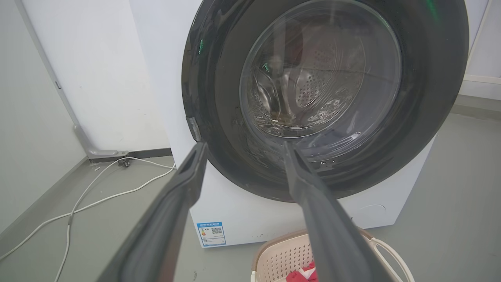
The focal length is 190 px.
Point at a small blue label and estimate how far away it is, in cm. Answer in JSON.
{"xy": [211, 231], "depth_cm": 55.0}
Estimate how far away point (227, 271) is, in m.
0.552
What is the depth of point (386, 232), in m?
0.606
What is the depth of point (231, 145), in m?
0.381
